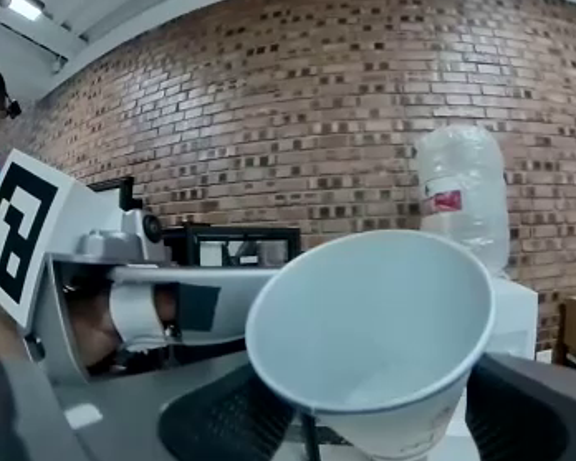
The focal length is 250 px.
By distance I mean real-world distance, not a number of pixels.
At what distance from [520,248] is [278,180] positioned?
42.30 inches

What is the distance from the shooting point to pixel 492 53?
0.75m

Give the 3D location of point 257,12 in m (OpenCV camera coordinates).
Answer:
(-0.263, -1.194, 1.198)

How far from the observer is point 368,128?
0.96 meters

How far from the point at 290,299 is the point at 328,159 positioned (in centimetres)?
99.5

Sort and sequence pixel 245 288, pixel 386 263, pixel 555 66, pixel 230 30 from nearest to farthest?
pixel 386 263, pixel 245 288, pixel 555 66, pixel 230 30

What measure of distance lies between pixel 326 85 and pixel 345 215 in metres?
0.60

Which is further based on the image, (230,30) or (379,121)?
(230,30)

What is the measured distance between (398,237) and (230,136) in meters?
1.24

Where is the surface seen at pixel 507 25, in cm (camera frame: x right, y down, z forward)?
(98.4, -108.7, 71.1)

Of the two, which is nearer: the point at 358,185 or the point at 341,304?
the point at 341,304

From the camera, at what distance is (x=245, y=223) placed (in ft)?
3.77

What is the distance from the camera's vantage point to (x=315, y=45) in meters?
1.06

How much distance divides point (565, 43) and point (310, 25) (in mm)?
1381

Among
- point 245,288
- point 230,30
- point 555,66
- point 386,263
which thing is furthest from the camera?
point 230,30

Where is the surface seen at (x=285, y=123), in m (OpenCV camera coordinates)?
(-0.029, -0.475, 1.098)

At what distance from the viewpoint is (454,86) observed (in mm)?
825

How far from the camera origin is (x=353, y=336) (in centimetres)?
9.7

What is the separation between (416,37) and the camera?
2.916 feet

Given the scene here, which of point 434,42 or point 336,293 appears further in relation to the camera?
point 434,42

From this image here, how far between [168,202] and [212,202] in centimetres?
28.8

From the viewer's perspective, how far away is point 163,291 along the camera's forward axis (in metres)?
0.11

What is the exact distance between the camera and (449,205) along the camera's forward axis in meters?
0.53
